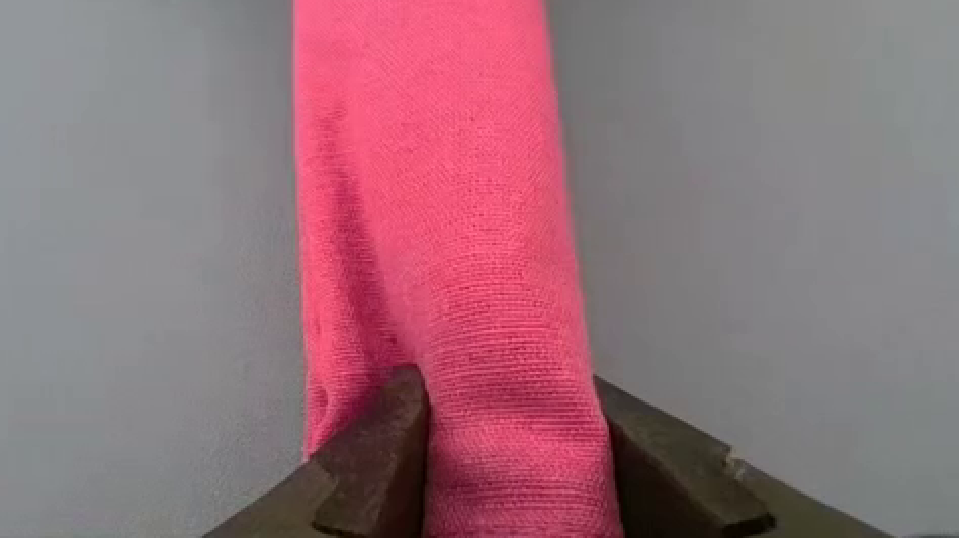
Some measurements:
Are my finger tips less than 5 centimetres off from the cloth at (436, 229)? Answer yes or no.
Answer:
yes
